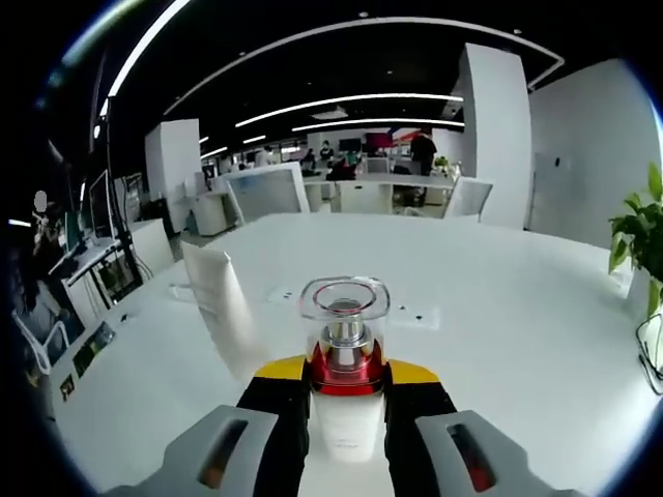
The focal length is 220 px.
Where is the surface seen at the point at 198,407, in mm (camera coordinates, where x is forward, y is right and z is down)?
(168, -171, 172)

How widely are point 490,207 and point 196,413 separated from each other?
2.74 m

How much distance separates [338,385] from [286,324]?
0.813 feet

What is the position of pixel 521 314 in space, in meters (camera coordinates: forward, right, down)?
(0.279, 0.303, 0.094)

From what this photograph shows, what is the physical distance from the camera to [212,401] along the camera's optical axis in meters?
0.18

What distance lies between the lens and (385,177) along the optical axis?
8.137ft

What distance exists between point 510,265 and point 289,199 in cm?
98.7

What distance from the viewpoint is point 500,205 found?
2.00 m

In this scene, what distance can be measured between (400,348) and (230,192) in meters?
1.12

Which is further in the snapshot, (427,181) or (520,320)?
(427,181)

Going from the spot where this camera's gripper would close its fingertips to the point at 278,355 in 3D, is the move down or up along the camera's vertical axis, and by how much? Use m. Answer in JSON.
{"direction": "down", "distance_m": 0.069}

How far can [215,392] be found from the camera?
19.3cm

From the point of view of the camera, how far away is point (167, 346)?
248 mm

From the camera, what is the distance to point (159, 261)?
1.44 meters

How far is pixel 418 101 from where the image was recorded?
413.9cm

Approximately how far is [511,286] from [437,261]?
182 mm

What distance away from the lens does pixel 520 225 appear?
79.08 inches

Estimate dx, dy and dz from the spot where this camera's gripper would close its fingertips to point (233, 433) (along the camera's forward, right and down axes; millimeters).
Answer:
(-84, -44, -4)

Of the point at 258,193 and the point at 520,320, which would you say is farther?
the point at 258,193

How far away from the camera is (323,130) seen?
16.836ft

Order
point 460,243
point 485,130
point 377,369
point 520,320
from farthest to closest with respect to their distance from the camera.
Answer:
point 485,130
point 460,243
point 520,320
point 377,369

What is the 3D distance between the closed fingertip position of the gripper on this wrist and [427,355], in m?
0.16

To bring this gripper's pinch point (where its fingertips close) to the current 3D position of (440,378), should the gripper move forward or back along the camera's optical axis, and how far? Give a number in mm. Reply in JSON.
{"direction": "forward", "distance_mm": 82}

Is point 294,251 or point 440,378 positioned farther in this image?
point 294,251

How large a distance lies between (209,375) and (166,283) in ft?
1.23

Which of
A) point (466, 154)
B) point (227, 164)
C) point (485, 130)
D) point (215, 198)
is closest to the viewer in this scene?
point (485, 130)

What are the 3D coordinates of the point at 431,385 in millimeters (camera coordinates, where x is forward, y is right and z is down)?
(73, 35, 50)
